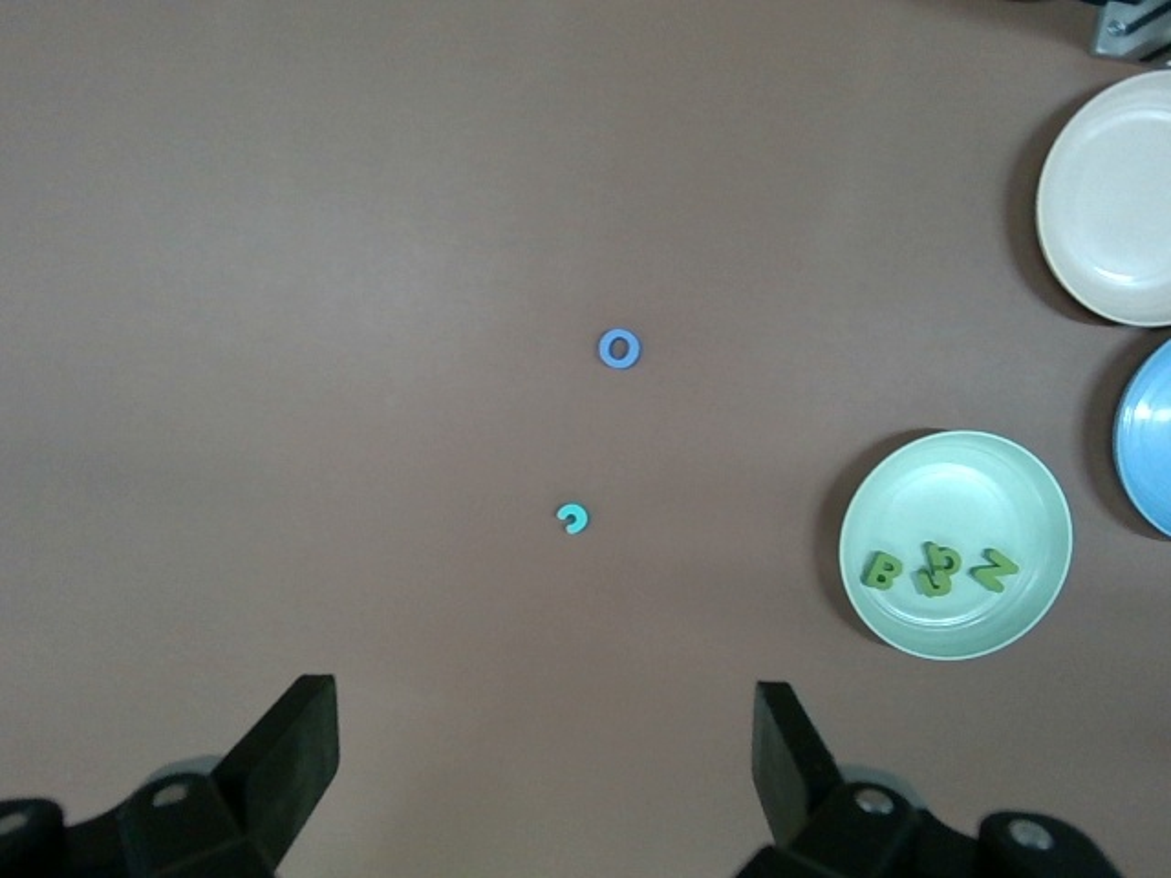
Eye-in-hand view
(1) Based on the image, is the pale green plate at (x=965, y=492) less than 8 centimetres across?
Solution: no
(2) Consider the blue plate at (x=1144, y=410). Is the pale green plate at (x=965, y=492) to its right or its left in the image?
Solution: left
